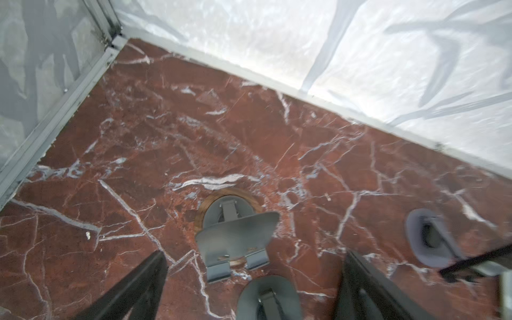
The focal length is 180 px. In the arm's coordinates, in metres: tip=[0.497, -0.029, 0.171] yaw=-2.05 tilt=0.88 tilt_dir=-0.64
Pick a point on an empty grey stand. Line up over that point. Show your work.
Empty grey stand: pixel (235, 235)
Spot straight below the gripper: (236, 252)
Error right in the picture ≈ -0.005 m
Error up in the picture ≈ 0.014 m
Picture right, in the arm's axes = (cos(yaw), sin(yaw)) = (cos(-2.05), sin(-2.05)) = (-0.461, -0.887)
Picture up, in the arm's axes = (-sin(yaw), cos(yaw)) = (0.887, -0.461)
Move = error right · picture right + error up · picture up = -0.005 · (-0.461, -0.887) + 0.014 · (0.887, -0.461) = (0.015, -0.002) m
New position = tip + move = (0.497, -0.029) + (0.015, -0.002) = (0.512, -0.031) m
Distance to move = √(0.015² + (-0.002)²) = 0.015 m
Lined up before the move (within 0.02 m)? 0.015 < 0.02, so yes
